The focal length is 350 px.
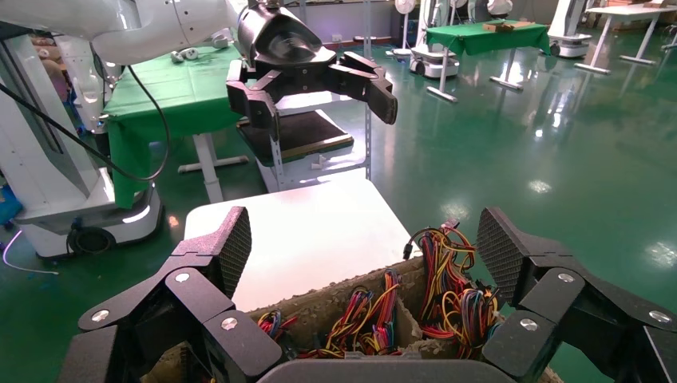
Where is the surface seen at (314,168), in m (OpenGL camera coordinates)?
(-0.123, 0.127, -1.657)

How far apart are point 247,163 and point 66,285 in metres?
1.121

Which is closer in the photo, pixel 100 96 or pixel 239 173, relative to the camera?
pixel 100 96

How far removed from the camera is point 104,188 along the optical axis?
1.537m

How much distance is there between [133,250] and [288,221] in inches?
42.53

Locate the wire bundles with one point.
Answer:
(447, 279)

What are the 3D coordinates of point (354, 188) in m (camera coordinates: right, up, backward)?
(0.040, 0.021, -1.054)

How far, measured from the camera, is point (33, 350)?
1.203 metres

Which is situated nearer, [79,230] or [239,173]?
[79,230]

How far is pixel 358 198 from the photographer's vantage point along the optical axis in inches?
39.82

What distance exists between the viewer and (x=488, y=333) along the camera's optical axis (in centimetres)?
37.1

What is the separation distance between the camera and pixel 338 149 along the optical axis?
171.1 centimetres

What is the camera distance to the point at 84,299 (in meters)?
1.378

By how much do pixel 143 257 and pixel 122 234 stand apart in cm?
13.8

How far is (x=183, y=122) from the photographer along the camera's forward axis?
46.36 inches

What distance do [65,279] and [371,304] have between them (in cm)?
161.7

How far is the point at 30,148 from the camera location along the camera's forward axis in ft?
4.225
